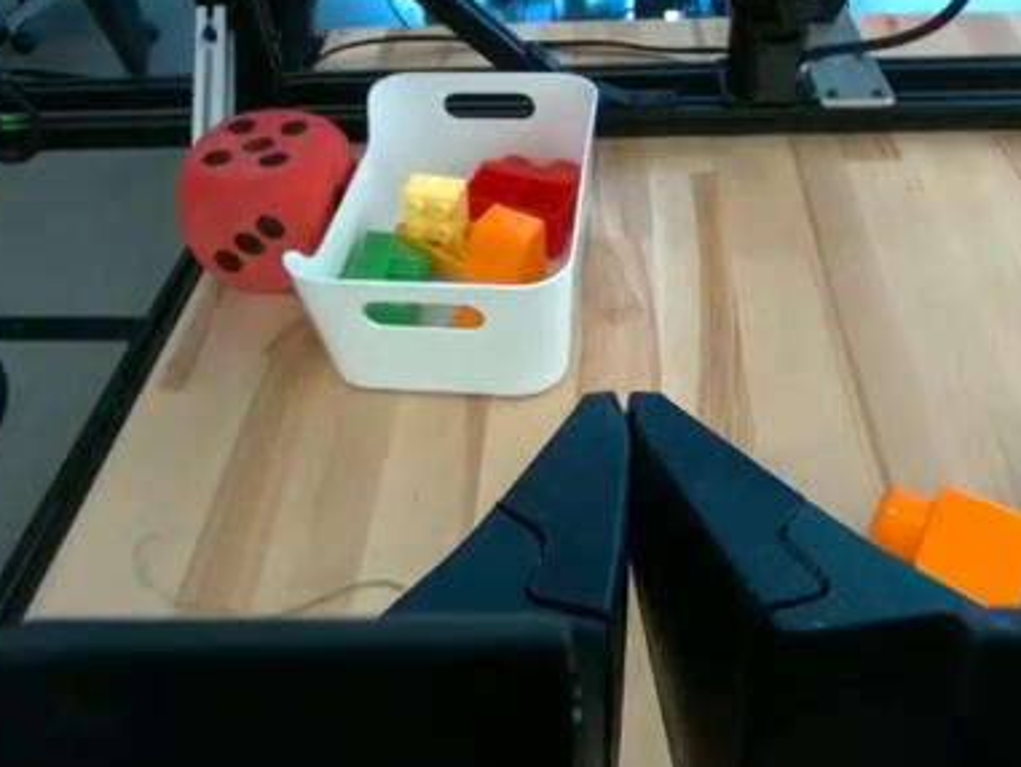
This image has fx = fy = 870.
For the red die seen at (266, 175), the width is 85 mm.
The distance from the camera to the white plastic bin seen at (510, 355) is 418 mm.
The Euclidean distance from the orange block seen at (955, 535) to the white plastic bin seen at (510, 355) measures 205 mm.
